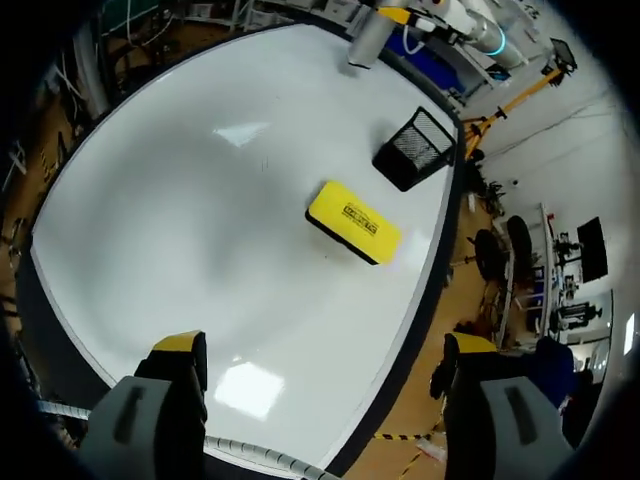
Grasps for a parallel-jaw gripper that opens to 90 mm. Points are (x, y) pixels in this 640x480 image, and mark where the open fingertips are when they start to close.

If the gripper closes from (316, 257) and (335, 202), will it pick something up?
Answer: No

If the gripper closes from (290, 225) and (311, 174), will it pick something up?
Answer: No

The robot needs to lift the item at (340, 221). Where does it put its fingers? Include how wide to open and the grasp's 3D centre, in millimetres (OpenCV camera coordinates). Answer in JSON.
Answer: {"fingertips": [[322, 183], [338, 254]], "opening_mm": 88, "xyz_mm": [6, -32, 242]}

